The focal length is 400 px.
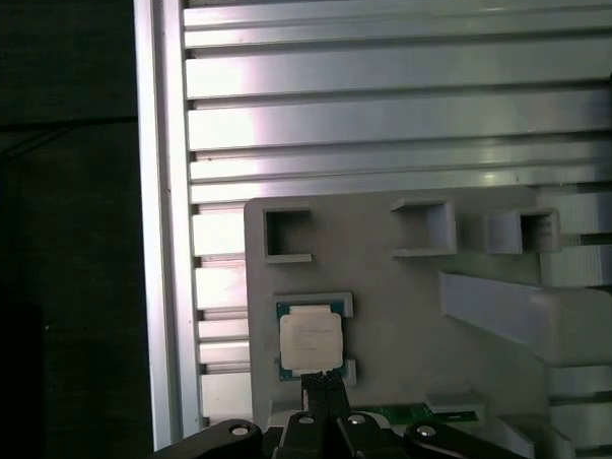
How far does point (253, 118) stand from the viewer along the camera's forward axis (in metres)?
0.31

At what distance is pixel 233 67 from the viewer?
308mm

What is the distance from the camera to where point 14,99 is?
3.759 feet

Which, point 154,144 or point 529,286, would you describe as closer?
point 529,286

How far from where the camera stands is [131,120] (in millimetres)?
1148

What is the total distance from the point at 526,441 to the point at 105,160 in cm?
118.7

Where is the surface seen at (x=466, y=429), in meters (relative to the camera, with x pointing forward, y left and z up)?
(0.292, -0.117, -0.146)

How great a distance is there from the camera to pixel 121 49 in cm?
115.7

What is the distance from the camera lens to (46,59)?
3.784 ft

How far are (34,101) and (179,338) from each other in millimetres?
1186

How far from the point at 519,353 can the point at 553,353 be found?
157 mm

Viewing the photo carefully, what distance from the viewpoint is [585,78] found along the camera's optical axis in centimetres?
31.2

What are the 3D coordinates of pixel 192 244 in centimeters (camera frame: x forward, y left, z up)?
(30.3, 8.6, -1.1)

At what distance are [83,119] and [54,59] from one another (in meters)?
0.26

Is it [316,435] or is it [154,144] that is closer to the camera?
[316,435]

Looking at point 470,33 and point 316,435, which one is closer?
point 316,435

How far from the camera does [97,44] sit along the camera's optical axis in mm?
1157

